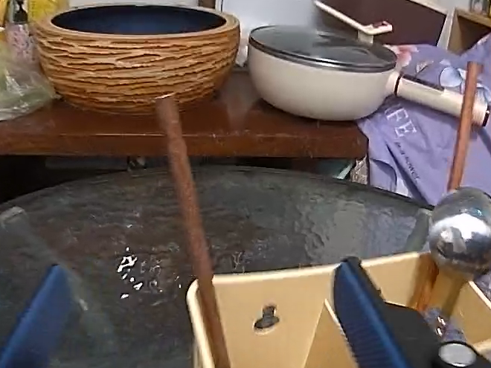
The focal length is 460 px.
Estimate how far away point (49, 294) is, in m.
0.096
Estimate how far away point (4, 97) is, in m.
0.730
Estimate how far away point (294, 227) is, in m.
0.512
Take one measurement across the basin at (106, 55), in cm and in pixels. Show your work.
Physical size ≈ 34.1 cm
Edge pixels: (39, 58), (234, 58)
Size in pixels = 234 − 39 = 195 px
